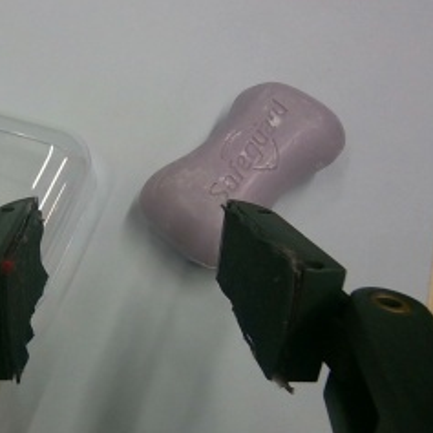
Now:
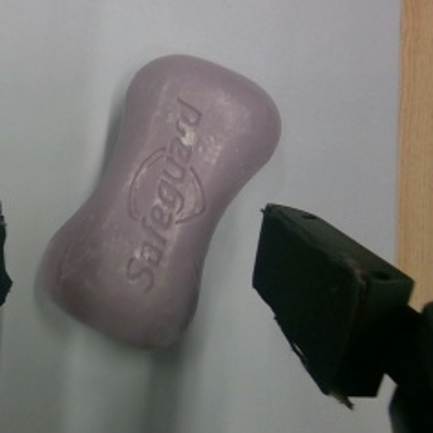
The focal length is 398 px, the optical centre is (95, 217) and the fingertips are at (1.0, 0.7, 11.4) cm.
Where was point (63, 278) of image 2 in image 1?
[161, 186]
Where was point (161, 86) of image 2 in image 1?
[262, 90]
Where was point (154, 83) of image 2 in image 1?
[257, 89]
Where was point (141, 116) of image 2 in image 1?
[244, 105]
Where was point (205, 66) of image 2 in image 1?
[296, 90]
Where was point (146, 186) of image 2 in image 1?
[237, 143]
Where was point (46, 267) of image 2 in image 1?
[152, 180]
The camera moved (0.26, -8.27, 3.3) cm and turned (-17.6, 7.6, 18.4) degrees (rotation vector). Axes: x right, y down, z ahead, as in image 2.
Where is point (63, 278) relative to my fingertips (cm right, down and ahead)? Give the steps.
In image 1: (161, 186)
Lens distortion: small
Without the rotation = (161, 186) rotated by (17.6, -7.6, -18.4) degrees = (77, 46)
Disparity in y = 46 − 278 = -232 px
Pixels from centre = 46 − 217 = -171 px
Depth = (focal length × move down − pixels from centre × move ahead) ÷ disparity = (398 × (-8.27) − (-171) × 3.3) ÷ (-232) = (-3291.46 − (-564.3)) ÷ (-232) = -2727.16 ÷ (-232) = 11.8 cm
Right of the camera = (x − centre x) × depth ÷ focal length = (63 − 95) × 11.8 ÷ 398 = -0.9 cm
Down from the camera = (y − centre y) × depth ÷ focal length = (278 − 217) × 11.8 ÷ 398 = 1.8 cm
Offset = (right, down, depth) − fingertips = (-0.9, 1.8, 11.8) − (1.0, 0.7, 11.4) = (-1.9, 1.1, 0.4) cm
Between the fingers? maybe
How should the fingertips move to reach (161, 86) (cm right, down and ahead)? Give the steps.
In image 1: (262, 90)
Lens distortion: small
Without the rotation = (262, 90) rotated by (17.6, -7.6, -18.4) degrees = (152, -101)
Disparity in y = -101 − 86 = -187 px
Pixels from centre = -101 − 217 = -318 px
Depth = (focal length × move down − pixels from centre × move ahead) ÷ disparity = (398 × (-8.27) − (-318) × 3.3) ÷ (-187) = (-3291.46 − (-1049.4)) ÷ (-187) = -2242.06 ÷ (-187) = 12.0 cm
Right of the camera = (x − centre x) × depth ÷ focal length = (161 − 95) × 12.0 ÷ 398 = 2.0 cm
Down from the camera = (y − centre y) × depth ÷ focal length = (86 − 217) × 12.0 ÷ 398 = -3.9 cm
Offset = (right, down, depth) − fingertips = (2.0, -3.9, 12.0) − (1.0, 0.7, 11.4) = (1.0, -4.6, 0.6) cm
Between the fingers? no
